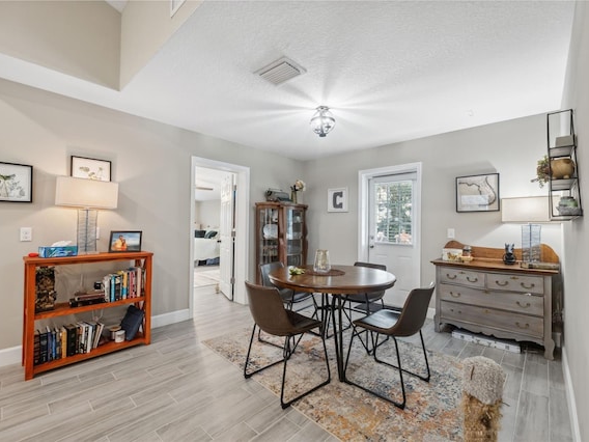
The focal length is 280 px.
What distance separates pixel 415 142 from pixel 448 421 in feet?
11.2

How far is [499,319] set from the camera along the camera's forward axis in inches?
113

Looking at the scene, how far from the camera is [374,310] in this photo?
3.59 metres

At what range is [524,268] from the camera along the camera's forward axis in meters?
2.81

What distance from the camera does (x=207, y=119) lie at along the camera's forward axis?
11.1ft

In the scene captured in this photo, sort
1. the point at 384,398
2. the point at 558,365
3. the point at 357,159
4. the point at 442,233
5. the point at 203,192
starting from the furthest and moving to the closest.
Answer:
the point at 203,192 > the point at 357,159 > the point at 442,233 > the point at 558,365 > the point at 384,398

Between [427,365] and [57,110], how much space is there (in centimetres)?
412

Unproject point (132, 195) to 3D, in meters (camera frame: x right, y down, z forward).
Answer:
(-1.88, -0.30, 3.26)

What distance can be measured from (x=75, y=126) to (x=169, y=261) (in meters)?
1.78

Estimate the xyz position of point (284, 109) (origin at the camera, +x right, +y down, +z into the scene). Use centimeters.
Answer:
(-11, -122, 306)

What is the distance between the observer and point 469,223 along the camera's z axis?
3528 mm

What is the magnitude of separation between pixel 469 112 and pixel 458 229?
1.42 m

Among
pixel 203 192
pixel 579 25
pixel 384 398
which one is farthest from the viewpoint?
pixel 203 192

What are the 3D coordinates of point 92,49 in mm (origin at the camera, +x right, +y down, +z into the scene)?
(-1856, -1581, 2585)

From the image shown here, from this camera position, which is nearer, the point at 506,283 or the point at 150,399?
the point at 150,399

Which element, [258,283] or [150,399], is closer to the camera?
[150,399]

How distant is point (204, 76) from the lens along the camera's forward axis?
95.4 inches

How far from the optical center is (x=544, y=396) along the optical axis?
2.07 m

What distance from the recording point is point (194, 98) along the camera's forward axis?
2826mm

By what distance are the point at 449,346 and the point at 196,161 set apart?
3.78m

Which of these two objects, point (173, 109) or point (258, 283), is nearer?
point (173, 109)

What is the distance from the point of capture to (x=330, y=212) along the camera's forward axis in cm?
506

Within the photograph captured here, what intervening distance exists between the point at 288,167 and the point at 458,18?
144 inches
